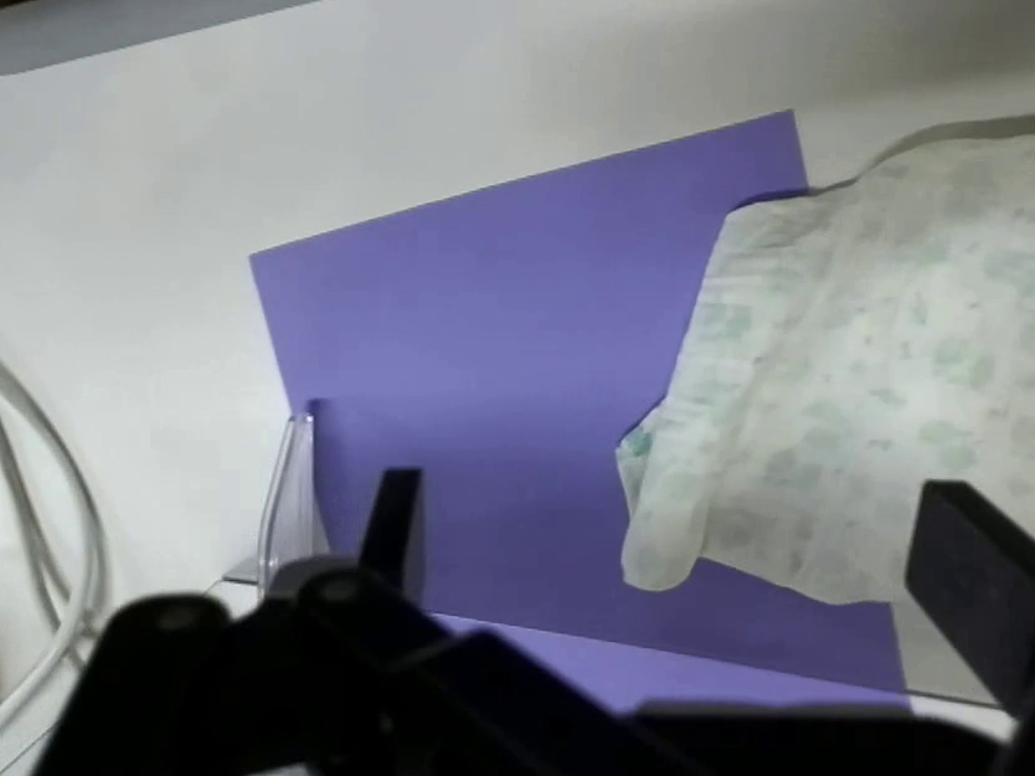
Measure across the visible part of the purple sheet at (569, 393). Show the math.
True size ≈ 22.6 cm
Edges: (519, 180), (629, 643)
Size in pixels = √((629 − 519)² + (643 − 180)²) = 476 px
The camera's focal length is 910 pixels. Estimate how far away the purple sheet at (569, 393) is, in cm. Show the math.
Depth = focal length × true size / size in pixels = 910 × 22.6 / 476 = 43.2 cm
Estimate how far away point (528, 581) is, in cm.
44.8
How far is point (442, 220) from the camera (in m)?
0.423
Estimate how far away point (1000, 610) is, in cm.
13.3
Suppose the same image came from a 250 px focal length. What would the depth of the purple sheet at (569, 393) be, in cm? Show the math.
Depth = focal length × true size / size in pixels = 250 × 22.6 / 476 = 11.9 cm
